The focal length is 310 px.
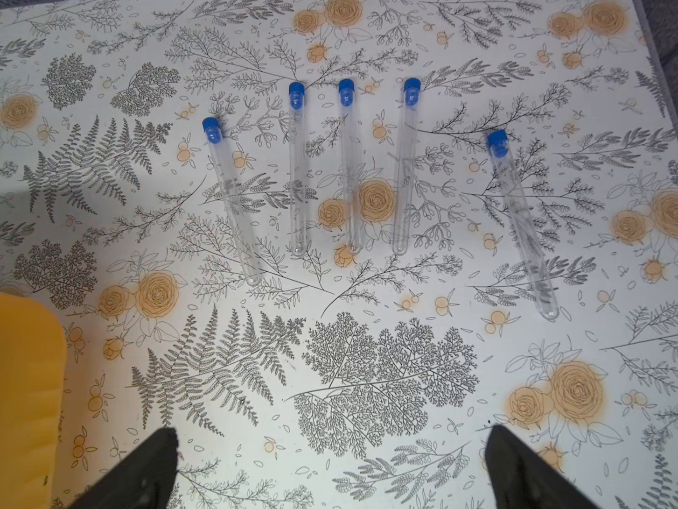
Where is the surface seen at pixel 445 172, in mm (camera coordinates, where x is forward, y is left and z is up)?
(301, -99, 71)

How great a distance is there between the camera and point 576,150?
0.304 m

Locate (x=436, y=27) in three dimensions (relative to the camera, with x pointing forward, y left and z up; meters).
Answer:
(0.337, -0.100, 0.218)

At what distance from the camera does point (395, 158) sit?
0.305 metres

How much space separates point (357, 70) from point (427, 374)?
281 millimetres

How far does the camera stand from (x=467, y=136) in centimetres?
30.9

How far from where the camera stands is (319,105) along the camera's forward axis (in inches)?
12.54

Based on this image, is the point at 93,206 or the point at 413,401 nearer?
the point at 413,401

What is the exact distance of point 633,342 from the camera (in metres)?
0.265

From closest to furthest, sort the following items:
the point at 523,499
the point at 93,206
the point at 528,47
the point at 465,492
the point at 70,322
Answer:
the point at 523,499 → the point at 465,492 → the point at 70,322 → the point at 93,206 → the point at 528,47

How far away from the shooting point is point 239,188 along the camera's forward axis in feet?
0.983

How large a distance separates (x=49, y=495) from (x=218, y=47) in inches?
15.22

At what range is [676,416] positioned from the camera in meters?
0.252

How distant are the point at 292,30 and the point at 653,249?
1.290 ft

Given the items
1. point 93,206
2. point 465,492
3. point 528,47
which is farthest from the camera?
point 528,47

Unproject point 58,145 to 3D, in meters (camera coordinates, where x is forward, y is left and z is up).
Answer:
(0.312, 0.288, 0.104)

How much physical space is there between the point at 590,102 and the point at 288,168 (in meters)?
0.295

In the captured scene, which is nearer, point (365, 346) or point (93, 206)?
point (365, 346)

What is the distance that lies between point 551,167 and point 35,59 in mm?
545

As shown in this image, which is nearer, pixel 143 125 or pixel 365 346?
pixel 365 346

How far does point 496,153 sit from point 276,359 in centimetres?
26.2

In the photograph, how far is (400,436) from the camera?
0.820ft

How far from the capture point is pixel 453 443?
0.249m
